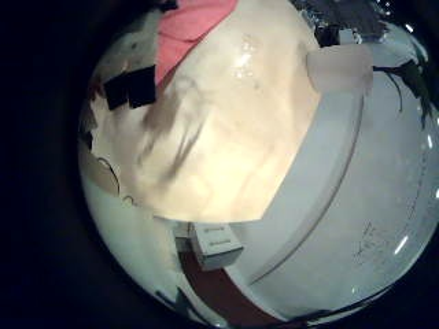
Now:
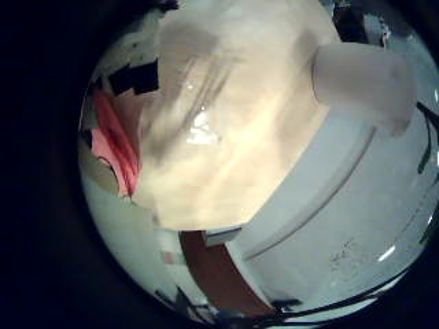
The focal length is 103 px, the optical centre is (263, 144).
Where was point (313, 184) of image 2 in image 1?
[313, 186]
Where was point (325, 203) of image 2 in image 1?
[330, 202]
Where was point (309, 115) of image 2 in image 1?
[307, 100]
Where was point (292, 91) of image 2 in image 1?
[296, 78]
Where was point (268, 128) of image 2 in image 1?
[284, 96]
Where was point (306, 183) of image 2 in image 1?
[306, 186]
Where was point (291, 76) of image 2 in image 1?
[295, 68]
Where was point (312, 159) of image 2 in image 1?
[308, 163]
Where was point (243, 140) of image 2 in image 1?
[269, 98]
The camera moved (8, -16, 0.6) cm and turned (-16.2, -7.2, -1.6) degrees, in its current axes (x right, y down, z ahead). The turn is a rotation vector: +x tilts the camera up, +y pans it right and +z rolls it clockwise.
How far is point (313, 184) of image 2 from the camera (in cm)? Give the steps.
In image 1: (313, 186)
Lens distortion: too large to triangulate
Estimated depth ≈ 65.2 cm
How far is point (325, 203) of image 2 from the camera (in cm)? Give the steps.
In image 1: (330, 202)
Lens distortion: too large to triangulate
Estimated depth ≈ 56.3 cm
